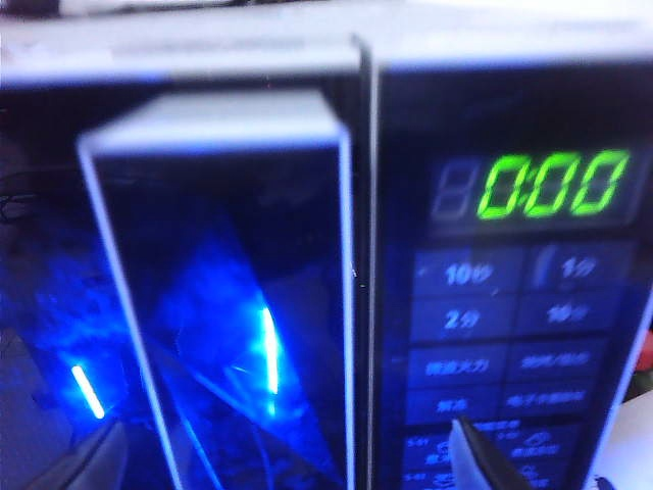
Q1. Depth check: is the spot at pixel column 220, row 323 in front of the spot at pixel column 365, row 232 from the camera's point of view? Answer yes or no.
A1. yes

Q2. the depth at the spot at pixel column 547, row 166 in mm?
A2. Maybe 108 millimeters.

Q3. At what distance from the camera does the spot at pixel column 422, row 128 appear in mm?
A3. About 101 millimeters from the camera.

